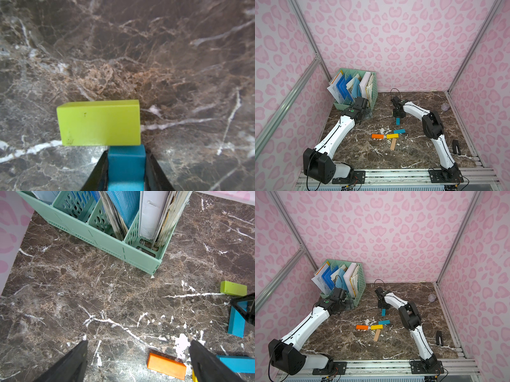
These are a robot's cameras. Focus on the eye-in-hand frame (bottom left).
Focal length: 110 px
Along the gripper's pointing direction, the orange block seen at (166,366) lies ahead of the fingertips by 8.3 cm.
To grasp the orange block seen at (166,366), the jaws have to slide right.
